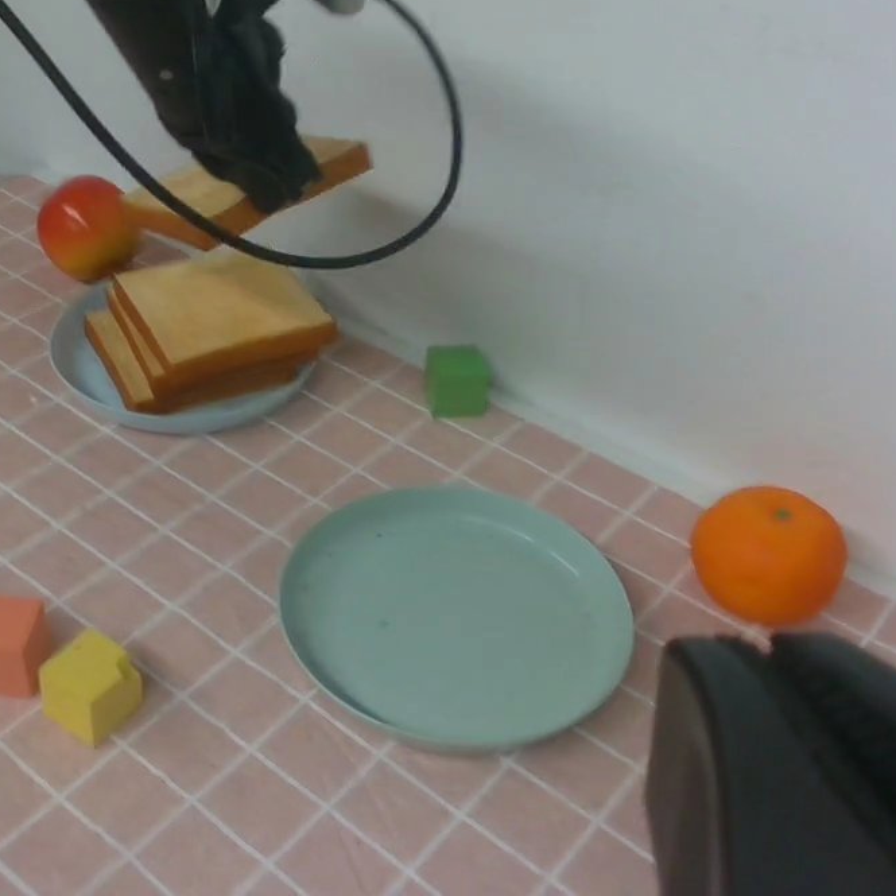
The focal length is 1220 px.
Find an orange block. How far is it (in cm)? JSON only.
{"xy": [3, 637], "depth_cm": 60.8}
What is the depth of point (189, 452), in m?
0.778
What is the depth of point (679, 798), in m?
0.089
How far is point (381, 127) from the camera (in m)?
0.799
